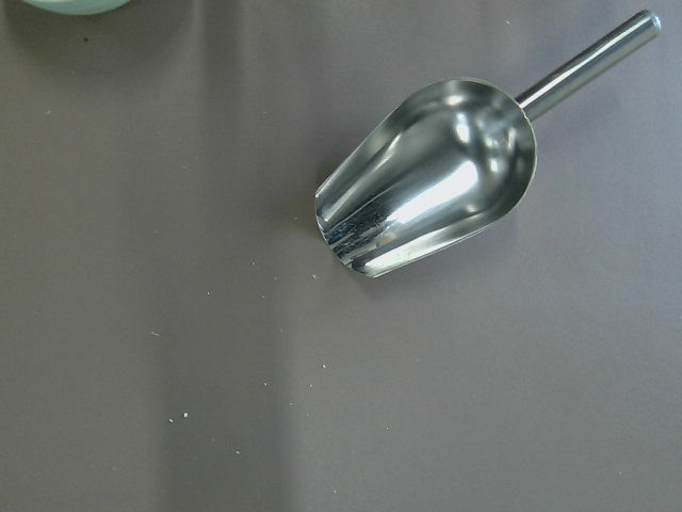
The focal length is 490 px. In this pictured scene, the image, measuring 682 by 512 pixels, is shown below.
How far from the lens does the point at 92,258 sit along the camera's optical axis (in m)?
0.347

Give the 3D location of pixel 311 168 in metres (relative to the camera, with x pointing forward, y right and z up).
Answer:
(0.347, -0.022, 0.061)

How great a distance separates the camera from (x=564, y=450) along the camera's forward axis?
0.340m

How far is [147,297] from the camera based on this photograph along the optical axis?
13.61 inches

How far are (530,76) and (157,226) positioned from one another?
283mm

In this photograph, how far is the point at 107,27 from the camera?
1.153 ft

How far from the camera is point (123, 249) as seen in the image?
34.7 centimetres

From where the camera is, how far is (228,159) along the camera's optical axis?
0.348 metres

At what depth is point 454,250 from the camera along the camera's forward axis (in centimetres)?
34.5

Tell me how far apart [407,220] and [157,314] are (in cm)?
18.5

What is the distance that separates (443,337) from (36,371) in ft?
0.939

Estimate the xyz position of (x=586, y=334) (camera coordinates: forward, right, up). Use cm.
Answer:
(34.2, 17.0, -5.6)

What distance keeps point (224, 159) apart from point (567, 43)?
25.6 centimetres

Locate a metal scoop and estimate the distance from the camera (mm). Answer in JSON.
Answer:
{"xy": [426, 175], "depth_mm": 321}

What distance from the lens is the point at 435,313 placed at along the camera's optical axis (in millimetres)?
344
